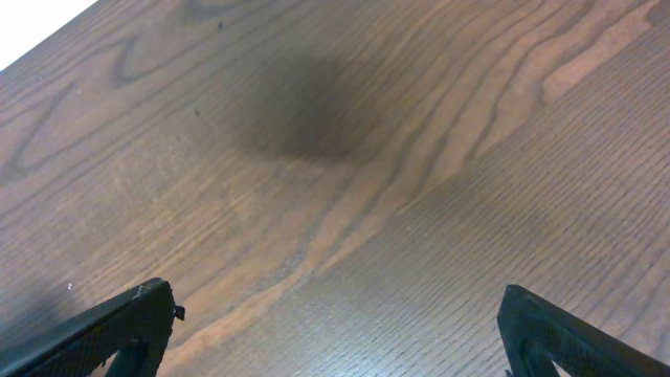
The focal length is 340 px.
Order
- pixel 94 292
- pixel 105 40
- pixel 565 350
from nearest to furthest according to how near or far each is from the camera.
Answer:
pixel 565 350, pixel 94 292, pixel 105 40

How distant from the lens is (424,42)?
11.28 inches

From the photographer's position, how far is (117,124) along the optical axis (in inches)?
12.25

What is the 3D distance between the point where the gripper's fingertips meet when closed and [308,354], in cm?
18.3

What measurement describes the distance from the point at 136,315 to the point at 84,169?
0.293 m

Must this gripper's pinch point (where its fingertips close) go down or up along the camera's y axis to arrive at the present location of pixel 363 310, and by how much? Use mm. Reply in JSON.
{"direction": "down", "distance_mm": 58}

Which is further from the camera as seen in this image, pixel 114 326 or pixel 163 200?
pixel 163 200

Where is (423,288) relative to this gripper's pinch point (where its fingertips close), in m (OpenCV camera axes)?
(0.068, 0.041, 0.156)

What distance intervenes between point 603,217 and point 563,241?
0.034 meters

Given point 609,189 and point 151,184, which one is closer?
point 609,189

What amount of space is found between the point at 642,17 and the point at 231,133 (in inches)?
13.53

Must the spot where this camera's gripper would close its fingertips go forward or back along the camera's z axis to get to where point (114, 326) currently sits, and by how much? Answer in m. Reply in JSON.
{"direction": "back", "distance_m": 0.021}

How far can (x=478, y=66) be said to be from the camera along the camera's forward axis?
0.907ft

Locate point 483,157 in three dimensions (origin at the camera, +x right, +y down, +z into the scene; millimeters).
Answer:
(117, -23, 263)

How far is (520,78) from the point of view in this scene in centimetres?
27.0

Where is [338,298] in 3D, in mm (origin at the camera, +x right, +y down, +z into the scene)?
(5, 85, 258)

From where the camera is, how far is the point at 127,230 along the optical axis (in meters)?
0.291

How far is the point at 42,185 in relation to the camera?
31.0cm

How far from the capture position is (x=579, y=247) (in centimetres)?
24.2

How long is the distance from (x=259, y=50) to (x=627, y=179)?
1.023ft

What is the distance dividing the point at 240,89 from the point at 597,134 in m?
0.290

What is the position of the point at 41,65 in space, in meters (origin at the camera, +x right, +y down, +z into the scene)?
(-0.289, -0.121, 0.335)

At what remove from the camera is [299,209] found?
0.274m

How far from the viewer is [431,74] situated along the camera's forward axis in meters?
0.280

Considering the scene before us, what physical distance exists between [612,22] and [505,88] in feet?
0.328

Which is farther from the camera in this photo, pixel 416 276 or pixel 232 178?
pixel 232 178

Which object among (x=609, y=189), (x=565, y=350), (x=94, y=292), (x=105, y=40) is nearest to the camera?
(x=565, y=350)
